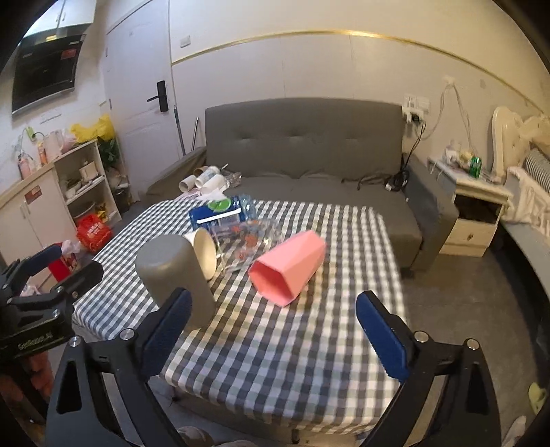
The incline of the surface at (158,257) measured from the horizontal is 3 deg.
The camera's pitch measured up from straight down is 57 deg.
